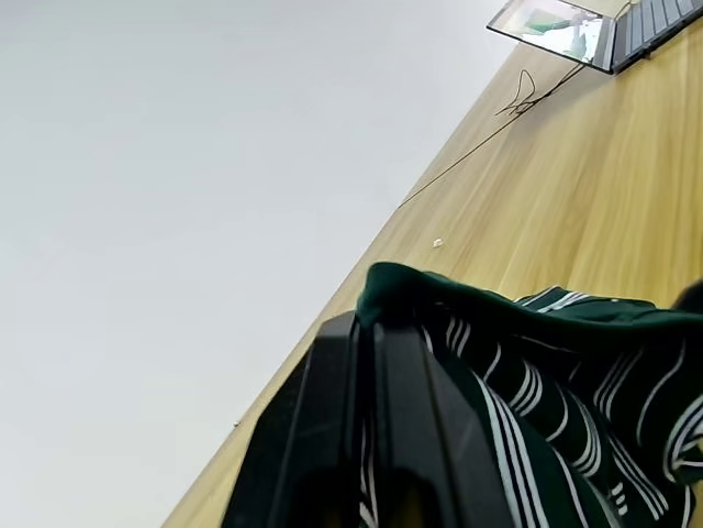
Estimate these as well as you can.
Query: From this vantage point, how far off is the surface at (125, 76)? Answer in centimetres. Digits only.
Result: 65.0
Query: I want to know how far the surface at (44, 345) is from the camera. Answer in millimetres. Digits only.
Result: 597
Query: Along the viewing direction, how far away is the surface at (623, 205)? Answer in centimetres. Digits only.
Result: 32.0
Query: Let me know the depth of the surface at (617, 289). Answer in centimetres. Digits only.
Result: 26.6
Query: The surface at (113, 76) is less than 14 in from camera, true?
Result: no
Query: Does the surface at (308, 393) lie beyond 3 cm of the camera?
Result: yes
